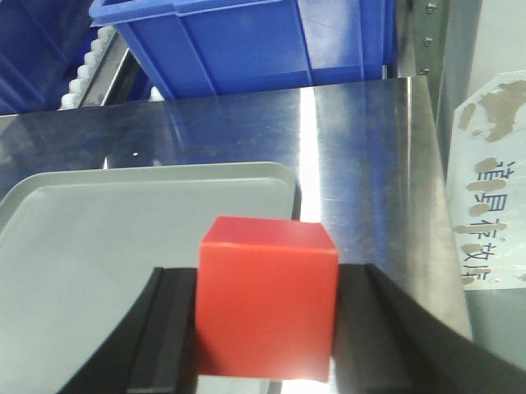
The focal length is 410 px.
How far back from the lens is the torn printed label (inches)? Leave out the unit. 33.2
How far is the torn printed label away from the red block (inches)? Leave out the unit. 34.6
How far back from the lens is the red block (inches)? Leave out the unit. 3.9
More than 0.8 inches wide: is that true of the red block? yes
